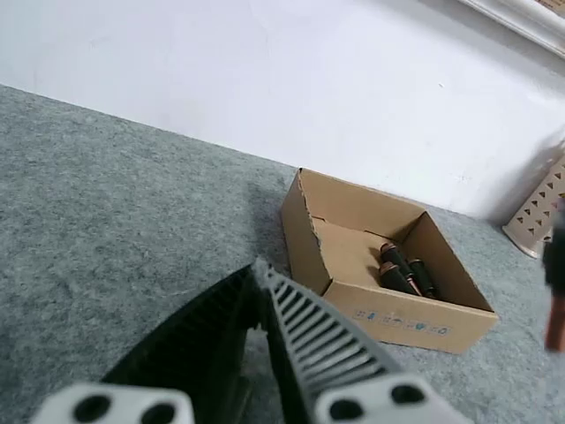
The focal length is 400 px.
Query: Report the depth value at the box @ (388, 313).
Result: 11.4 inches.
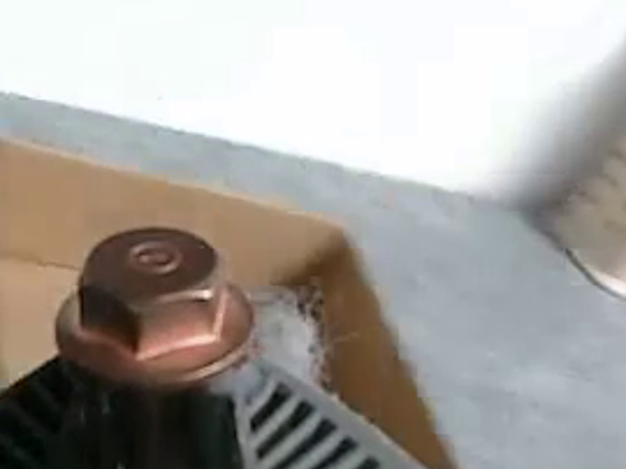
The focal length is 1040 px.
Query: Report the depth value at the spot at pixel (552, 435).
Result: 19.2 inches.
